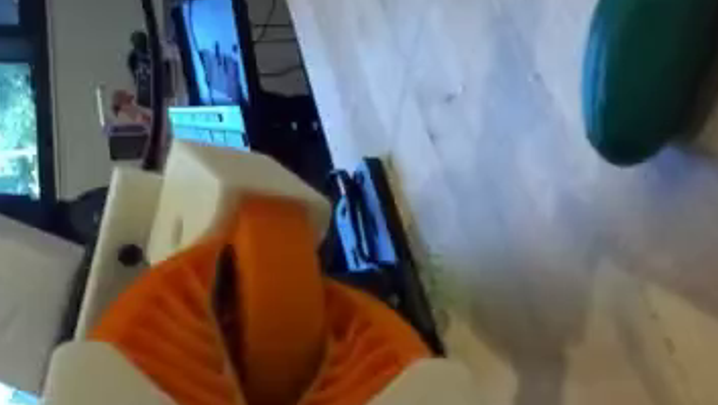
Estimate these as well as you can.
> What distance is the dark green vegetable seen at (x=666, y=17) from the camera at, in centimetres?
around 23.2 cm
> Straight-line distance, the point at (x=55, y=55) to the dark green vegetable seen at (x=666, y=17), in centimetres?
around 286.9 cm
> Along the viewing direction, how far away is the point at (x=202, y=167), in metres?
around 0.201 m
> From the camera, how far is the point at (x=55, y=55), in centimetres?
around 276.3 cm
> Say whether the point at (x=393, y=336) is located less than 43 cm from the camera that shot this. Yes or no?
yes
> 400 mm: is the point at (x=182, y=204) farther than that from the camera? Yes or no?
no
